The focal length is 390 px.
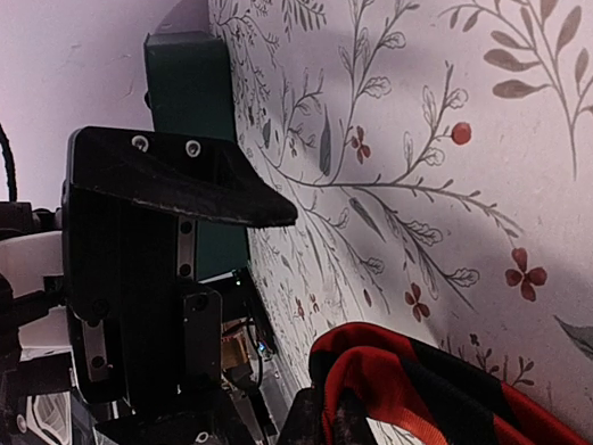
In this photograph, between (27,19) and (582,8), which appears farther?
(27,19)

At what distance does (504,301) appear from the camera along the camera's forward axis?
0.286 ft

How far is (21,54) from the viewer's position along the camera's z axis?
1.433ft

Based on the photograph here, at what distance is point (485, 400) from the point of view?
0.285 feet

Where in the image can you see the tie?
[444, 397]

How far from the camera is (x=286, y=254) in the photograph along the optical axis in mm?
305

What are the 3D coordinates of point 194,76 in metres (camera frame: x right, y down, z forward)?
(-0.102, -0.141, 0.353)

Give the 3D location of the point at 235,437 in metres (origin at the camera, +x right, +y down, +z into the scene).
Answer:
(-0.025, 0.085, 0.137)

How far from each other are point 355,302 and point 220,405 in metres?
0.081

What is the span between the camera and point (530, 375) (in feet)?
0.266

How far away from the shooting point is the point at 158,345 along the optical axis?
159mm

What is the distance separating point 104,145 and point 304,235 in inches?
5.94

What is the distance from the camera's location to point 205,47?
0.355 m

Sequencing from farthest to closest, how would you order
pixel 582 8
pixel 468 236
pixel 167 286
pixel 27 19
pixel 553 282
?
pixel 27 19, pixel 167 286, pixel 468 236, pixel 553 282, pixel 582 8

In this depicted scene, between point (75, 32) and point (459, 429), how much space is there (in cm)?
61.4

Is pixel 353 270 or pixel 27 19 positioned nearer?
pixel 353 270

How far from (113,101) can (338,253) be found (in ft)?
1.644

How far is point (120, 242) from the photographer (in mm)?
139
